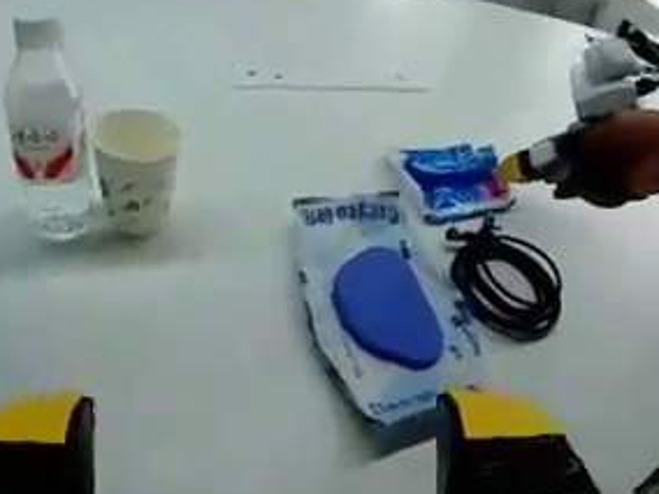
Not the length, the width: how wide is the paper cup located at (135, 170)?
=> 5.5 centimetres, roughly.
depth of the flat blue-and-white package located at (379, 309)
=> Depth: 33.9 centimetres.
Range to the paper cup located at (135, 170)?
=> Depth: 32.5 centimetres.
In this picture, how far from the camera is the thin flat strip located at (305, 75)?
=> That's 64.9 centimetres.
